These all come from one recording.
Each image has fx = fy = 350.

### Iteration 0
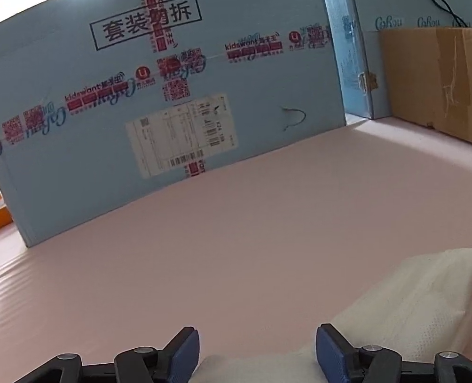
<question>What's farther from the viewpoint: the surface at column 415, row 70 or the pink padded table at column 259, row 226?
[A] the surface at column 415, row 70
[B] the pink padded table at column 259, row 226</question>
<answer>A</answer>
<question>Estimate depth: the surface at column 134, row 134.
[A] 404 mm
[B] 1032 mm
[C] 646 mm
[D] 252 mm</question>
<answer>A</answer>
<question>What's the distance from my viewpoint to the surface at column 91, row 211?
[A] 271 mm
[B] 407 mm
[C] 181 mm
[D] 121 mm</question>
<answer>B</answer>

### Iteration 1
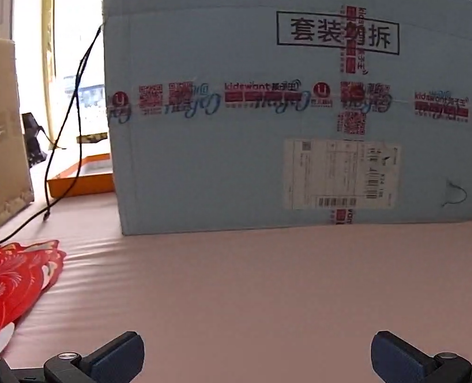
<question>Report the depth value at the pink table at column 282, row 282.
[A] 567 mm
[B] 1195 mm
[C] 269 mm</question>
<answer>C</answer>
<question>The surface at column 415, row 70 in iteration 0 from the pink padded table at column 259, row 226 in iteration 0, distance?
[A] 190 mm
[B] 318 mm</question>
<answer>B</answer>
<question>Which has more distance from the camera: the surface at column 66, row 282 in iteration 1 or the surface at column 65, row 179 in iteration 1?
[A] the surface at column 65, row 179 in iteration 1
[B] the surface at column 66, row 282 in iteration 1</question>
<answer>A</answer>

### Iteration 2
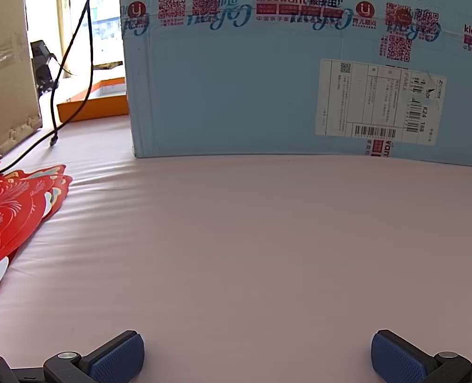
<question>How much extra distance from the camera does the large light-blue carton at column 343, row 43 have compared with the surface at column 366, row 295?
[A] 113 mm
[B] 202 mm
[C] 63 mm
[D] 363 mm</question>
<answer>A</answer>
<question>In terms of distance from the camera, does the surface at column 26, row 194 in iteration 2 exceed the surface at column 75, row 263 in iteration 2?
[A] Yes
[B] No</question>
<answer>A</answer>
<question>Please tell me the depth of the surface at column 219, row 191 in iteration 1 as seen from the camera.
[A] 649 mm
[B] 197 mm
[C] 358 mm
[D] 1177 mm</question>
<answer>C</answer>
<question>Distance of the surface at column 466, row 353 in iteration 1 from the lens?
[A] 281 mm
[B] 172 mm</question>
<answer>B</answer>
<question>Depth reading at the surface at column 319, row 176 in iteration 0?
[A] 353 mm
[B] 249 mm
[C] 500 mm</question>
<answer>A</answer>
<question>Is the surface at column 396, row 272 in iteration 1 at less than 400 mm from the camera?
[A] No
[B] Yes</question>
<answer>B</answer>
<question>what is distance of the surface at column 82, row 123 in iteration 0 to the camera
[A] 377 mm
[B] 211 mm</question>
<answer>A</answer>
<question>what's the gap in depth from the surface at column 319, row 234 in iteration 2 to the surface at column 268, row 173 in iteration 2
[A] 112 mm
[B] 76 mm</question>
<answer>B</answer>
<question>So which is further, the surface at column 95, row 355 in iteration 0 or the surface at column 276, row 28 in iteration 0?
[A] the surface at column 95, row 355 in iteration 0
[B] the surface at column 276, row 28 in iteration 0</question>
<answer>B</answer>
